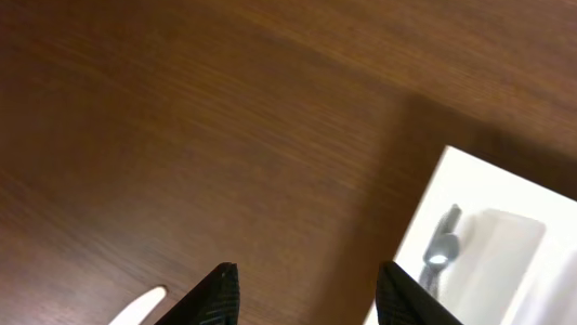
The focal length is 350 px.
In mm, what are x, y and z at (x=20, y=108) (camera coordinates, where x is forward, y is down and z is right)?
(361, -53, -264)

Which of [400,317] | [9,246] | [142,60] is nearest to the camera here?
[400,317]

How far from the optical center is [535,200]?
24.5cm

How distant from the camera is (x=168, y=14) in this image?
0.335 metres

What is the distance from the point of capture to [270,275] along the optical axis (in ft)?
1.070

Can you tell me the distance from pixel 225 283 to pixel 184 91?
0.923ft

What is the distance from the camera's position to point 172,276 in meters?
0.340

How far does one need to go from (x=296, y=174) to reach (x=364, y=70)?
0.111m

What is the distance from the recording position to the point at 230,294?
88mm

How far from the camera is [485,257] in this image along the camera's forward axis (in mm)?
286

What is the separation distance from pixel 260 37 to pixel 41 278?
1.040ft

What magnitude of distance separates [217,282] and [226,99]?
0.265 m

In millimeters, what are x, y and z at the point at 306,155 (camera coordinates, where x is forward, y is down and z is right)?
(319, -7, 17)

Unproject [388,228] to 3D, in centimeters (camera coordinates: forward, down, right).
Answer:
(30.9, 5.8, 8.9)

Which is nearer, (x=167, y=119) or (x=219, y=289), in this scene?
(x=219, y=289)

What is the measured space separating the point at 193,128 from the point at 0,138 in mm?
199

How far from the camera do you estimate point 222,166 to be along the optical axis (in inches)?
13.02

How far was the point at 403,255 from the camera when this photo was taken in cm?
26.5

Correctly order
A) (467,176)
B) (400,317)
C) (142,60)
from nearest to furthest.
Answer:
1. (400,317)
2. (467,176)
3. (142,60)

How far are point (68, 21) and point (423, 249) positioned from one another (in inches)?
15.69

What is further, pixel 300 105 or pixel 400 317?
pixel 300 105

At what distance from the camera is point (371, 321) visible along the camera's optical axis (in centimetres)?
26.9

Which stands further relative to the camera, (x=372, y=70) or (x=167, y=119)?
(x=167, y=119)
